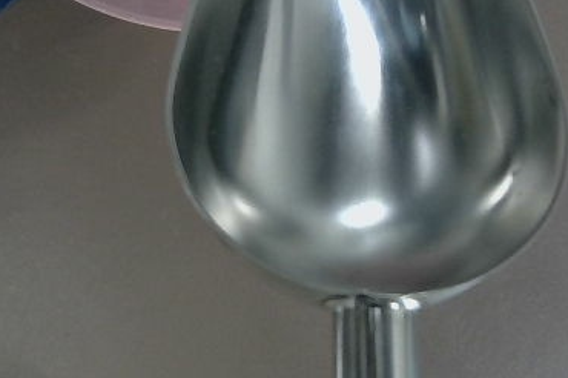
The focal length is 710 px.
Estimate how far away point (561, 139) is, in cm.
13.9
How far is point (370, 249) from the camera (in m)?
0.125
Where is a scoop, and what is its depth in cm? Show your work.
Position in the image: (369, 117)
Opposite edges: (186, 183), (550, 207)
Size in the image = √((550 - 186)² + (207 - 183)²) = 365 px
Actual size ≈ 7.1 cm
Distance = focal length · actual size / size in the image = 710 · 7.1 / 365 = 13.8 cm
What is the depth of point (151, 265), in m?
0.386
